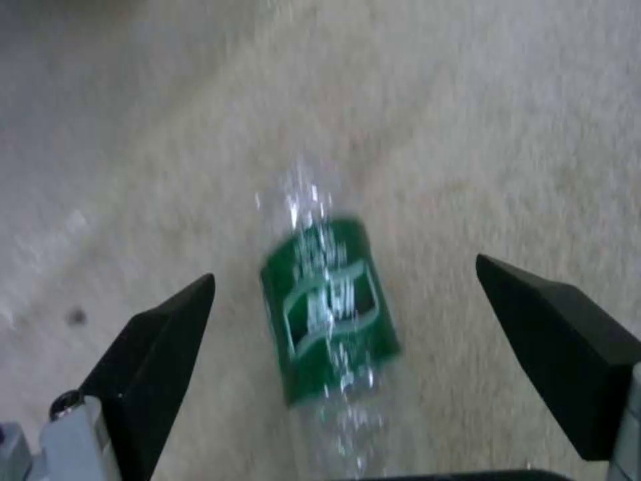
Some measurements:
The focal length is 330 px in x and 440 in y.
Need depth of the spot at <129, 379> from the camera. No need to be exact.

~3 inches

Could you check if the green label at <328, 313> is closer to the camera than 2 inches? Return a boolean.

False

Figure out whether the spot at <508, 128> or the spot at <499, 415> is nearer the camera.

The spot at <499, 415>

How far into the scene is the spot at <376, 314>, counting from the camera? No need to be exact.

~6 inches

